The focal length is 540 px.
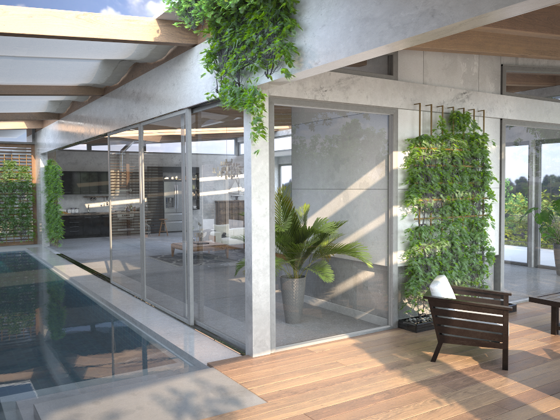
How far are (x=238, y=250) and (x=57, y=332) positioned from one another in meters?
2.74

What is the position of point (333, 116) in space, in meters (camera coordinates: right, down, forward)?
(0.59, -1.04, 6.02)

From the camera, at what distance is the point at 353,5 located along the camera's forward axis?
404 centimetres

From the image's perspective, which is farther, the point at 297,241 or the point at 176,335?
the point at 176,335

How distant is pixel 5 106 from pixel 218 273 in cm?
815

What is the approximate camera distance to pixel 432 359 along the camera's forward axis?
17.5 feet

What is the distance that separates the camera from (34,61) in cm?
778

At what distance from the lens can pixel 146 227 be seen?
322 inches

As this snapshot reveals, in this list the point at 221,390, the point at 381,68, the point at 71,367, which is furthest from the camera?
the point at 381,68

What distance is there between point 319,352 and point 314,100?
2.66 metres

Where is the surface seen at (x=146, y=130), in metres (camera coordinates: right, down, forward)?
(-1.97, -1.17, 8.06)

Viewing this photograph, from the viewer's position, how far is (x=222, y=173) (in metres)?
6.17

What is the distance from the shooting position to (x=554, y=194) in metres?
8.38

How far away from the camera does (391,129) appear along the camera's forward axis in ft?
21.3

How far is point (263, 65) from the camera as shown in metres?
4.97

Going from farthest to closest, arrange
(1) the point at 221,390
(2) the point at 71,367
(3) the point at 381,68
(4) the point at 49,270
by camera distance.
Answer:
(4) the point at 49,270 → (3) the point at 381,68 → (2) the point at 71,367 → (1) the point at 221,390

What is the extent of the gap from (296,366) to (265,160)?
204 centimetres

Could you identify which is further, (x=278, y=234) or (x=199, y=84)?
(x=199, y=84)

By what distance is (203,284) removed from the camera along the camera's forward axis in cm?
671

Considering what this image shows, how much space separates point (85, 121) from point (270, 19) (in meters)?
7.44

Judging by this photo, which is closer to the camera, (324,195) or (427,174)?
(324,195)

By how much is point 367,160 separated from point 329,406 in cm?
300

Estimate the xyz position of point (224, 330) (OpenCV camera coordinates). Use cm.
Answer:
(-63, 138, 624)
